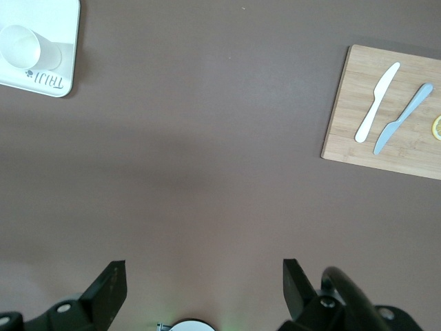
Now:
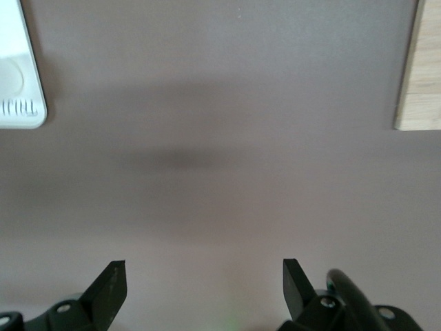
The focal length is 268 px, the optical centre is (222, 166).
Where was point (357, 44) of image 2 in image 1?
[302, 94]
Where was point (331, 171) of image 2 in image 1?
[273, 179]
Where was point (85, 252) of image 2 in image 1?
[61, 211]
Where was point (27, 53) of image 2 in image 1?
[71, 43]
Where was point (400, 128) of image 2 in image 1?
[324, 157]
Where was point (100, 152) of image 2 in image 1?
[103, 128]
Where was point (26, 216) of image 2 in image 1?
[19, 169]
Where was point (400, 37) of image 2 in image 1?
[328, 96]
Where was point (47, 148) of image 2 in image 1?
[60, 116]
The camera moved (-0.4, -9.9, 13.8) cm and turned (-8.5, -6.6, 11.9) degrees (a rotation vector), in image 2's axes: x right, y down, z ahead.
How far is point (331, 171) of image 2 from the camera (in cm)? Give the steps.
In image 1: (273, 179)
Lens distortion: small
Without the rotation = (273, 179) rotated by (8.5, 6.6, -11.9) degrees = (304, 125)
Shift in y = 125 - 171 = -46 px
Pixels from centre = 125 - 166 = -41 px
Depth = (focal length * move down - pixels from centre * move ahead) / shift = (268 * (-9.9) - (-41) * 13.8) / (-46) = (-2653.2 - (-565.8)) / (-46) = -2087.4 / (-46) = 45.4 cm
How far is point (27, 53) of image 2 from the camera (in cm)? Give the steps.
In image 1: (71, 43)
Lens distortion: small
Without the rotation = (71, 43) rotated by (8.5, 6.6, -11.9) degrees = (74, 33)
Shift in x = 74 - 27 = 47 px
Pixels from centre = 74 - 222 = -148 px
Depth = (focal length * move right - pixels from centre * move ahead) / shift = (268 * (-0.4) - (-148) * 13.8) / 47 = (-107.2 - (-2042.4)) / 47 = 1935.2 / 47 = 41.2 cm
